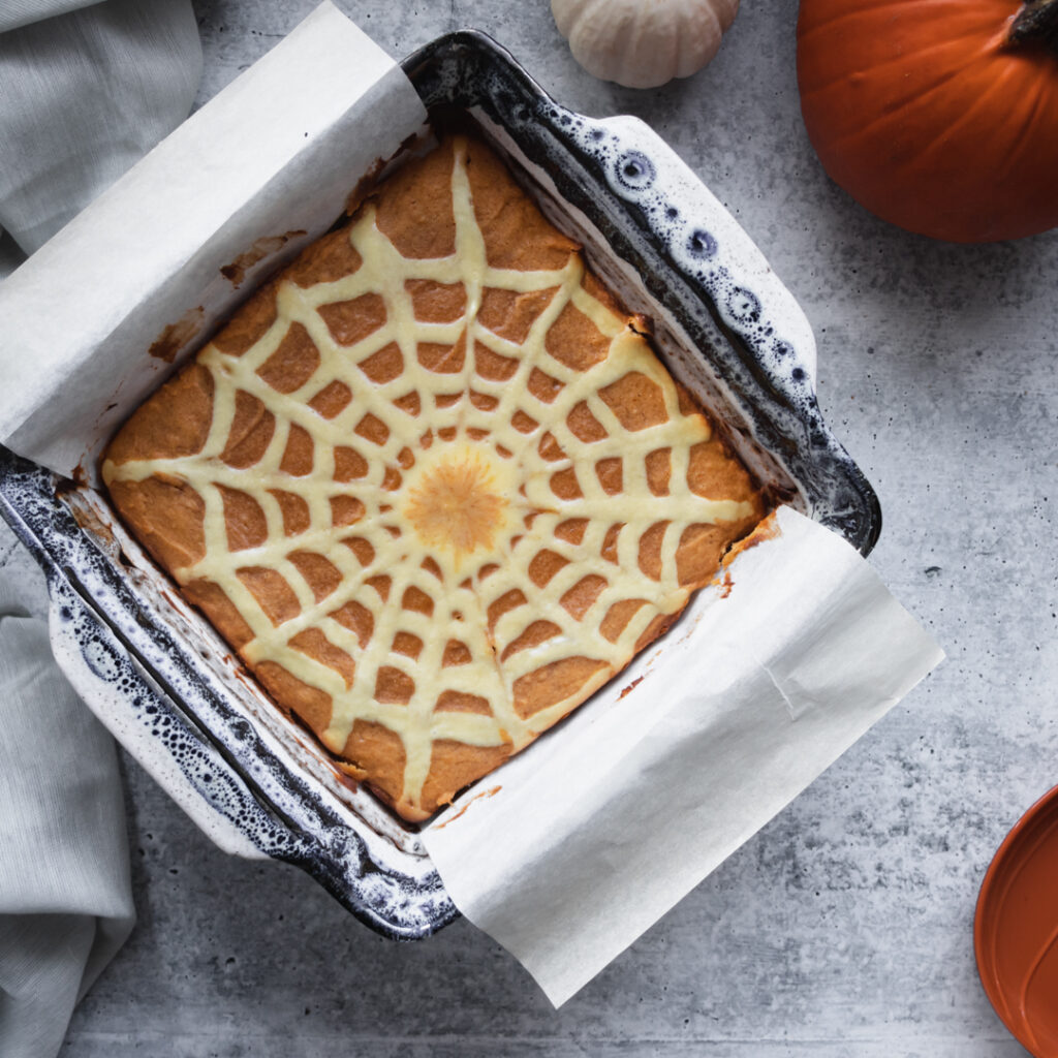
Depth estimate for the square cake in pan at [431, 481], please. Roughly is fine. -> 65 cm
Find the distance between the white parchment paper at [681, 757] and the camera. Roughly is fine. -> 61 cm
Guess how far the surface at [434, 882] is from the lens. Roughly is fine. -> 62 cm
What's the straight distance from the white parchment paper at [681, 757] over to the square cake in pan at [431, 481]? Roughly is fine. -> 15 cm
